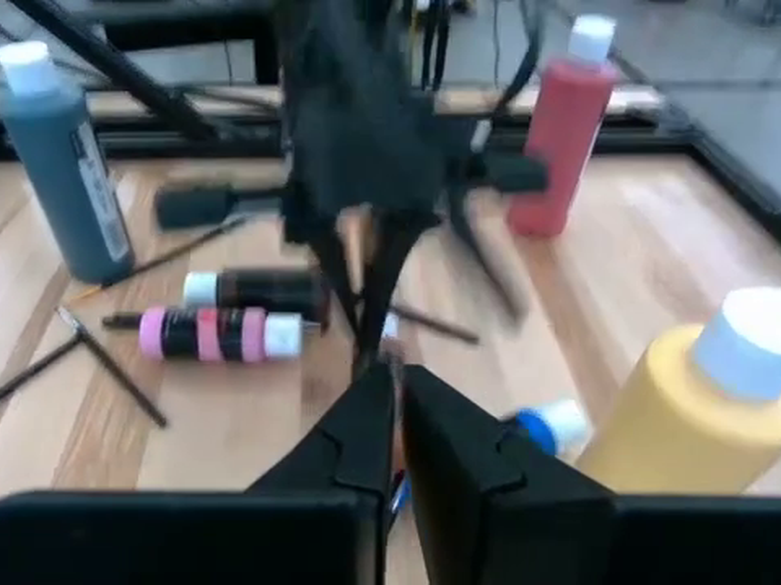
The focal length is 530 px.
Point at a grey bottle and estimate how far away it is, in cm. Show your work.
Pixel: (44, 114)
Opposite edges: (15, 44), (120, 279)
Apparent span = sqrt((120 - 15)^2 + (279 - 44)^2) = 257 px
True span ≈ 16.4 cm
Depth = focal length * true span / apparent span = 530 * 16.4 / 257 = 33.8 cm
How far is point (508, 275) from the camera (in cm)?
41.4
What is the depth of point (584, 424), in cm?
29.3
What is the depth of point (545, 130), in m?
0.395
